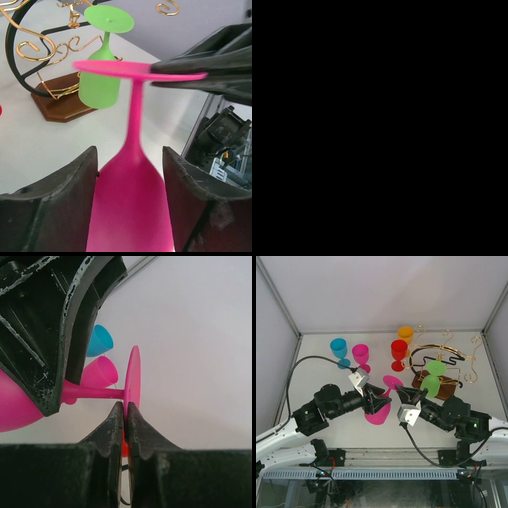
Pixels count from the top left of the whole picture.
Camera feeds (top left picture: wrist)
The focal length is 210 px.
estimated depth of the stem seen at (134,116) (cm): 12.4
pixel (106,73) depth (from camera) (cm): 10.6
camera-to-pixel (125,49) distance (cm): 72.2
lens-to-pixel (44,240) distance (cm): 6.3
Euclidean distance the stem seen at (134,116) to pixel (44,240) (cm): 8.0
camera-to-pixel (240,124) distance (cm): 43.2
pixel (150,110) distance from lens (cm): 59.2
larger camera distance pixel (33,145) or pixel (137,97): pixel (33,145)
